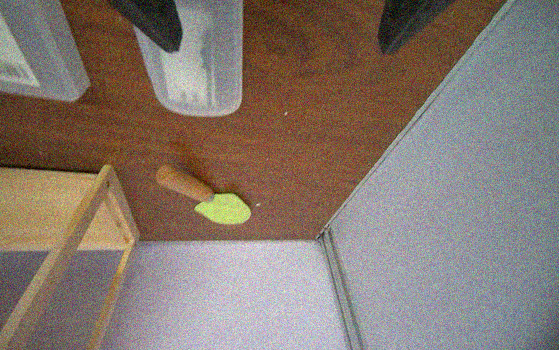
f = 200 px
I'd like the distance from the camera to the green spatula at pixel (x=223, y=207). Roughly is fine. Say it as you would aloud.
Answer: Thirty-two centimetres
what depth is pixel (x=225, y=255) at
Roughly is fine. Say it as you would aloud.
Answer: Forty-five centimetres
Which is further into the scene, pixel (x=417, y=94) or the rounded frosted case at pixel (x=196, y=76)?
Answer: Pixel (x=417, y=94)
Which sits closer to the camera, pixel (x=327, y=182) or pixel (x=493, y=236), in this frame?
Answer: Pixel (x=493, y=236)
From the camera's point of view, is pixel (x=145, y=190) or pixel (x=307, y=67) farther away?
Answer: Pixel (x=145, y=190)
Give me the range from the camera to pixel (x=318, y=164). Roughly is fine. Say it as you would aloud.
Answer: Twenty-nine centimetres
